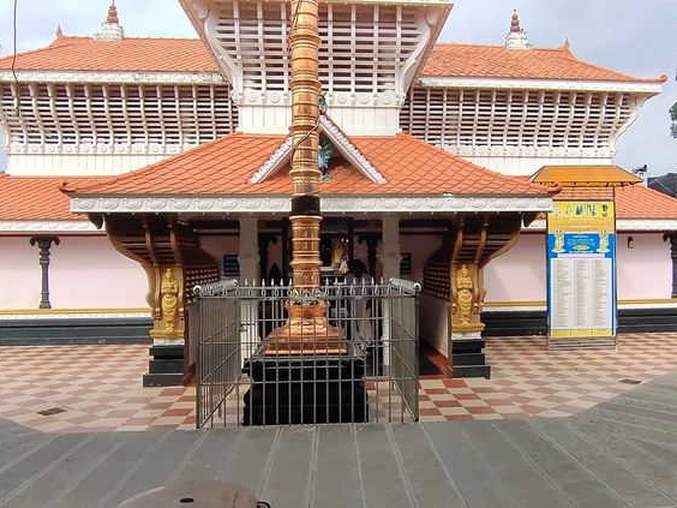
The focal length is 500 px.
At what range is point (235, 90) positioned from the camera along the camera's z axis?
291 inches

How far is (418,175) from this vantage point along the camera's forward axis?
6.11 meters

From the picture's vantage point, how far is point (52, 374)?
23.5 ft

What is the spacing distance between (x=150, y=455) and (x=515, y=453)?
2.29 m

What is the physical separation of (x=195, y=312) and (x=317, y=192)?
319 centimetres

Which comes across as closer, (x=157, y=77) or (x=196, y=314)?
(x=196, y=314)

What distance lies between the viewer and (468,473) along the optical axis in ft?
9.24

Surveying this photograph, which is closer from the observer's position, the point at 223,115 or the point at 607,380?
the point at 607,380

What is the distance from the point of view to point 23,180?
9873mm

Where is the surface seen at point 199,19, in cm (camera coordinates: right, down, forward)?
(-188, -321, 695)

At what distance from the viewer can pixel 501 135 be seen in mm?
9722

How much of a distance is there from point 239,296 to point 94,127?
23.8ft

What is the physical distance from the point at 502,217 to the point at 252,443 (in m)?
4.10

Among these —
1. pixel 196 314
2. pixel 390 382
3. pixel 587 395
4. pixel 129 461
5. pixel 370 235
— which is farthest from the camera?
pixel 370 235

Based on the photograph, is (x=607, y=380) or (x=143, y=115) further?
(x=143, y=115)

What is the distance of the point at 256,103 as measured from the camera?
7400mm

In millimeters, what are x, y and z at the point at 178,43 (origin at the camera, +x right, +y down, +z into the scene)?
(-3636, -4803, 11641)

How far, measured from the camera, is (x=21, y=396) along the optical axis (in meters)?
6.01

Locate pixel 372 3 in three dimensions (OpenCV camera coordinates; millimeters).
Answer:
(482, -3447, 6843)

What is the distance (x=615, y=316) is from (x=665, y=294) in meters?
3.05

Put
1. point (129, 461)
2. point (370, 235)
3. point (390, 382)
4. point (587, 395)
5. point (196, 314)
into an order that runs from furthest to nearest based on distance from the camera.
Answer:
point (370, 235) → point (196, 314) → point (587, 395) → point (390, 382) → point (129, 461)

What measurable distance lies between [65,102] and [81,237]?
2495 mm

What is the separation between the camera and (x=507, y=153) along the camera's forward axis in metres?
9.69
